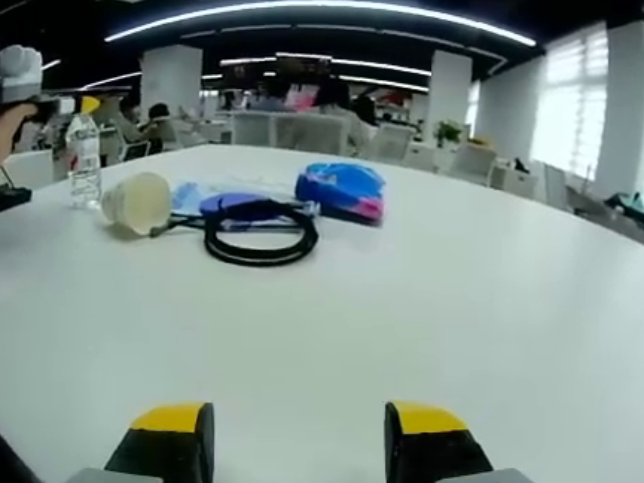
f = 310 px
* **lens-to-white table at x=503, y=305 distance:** 292 mm
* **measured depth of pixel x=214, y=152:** 1045 mm
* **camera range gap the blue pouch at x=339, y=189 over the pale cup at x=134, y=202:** 134 mm
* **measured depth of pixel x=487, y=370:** 199 mm
